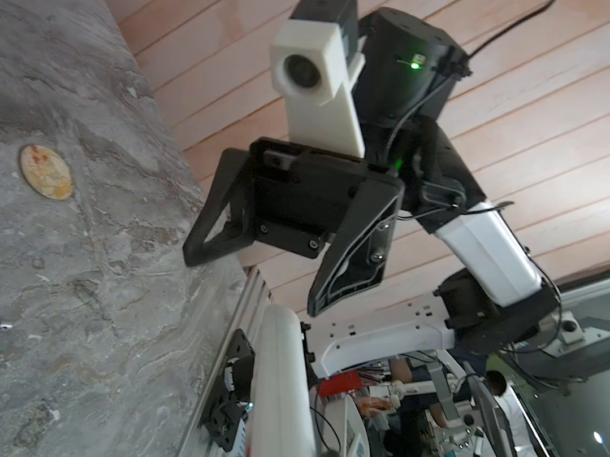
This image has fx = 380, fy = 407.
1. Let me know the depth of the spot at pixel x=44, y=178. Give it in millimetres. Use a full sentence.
In this image, the depth of the spot at pixel x=44, y=178 is roughly 379 mm.
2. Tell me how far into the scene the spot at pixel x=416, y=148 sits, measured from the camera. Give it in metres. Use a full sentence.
The spot at pixel x=416, y=148 has a depth from the camera of 0.319 m.
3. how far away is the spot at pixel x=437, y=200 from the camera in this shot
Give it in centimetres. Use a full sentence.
From the viewpoint of this photo, the spot at pixel x=437, y=200 is 32.4 cm away.
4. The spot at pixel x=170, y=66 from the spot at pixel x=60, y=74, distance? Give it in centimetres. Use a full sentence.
In the real scene, the spot at pixel x=170, y=66 and the spot at pixel x=60, y=74 are separated by 29.6 cm, point to point.
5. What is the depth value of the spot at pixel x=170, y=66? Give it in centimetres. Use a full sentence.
From the lens, the spot at pixel x=170, y=66 is about 74.3 cm away.
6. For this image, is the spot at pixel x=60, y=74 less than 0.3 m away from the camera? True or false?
False
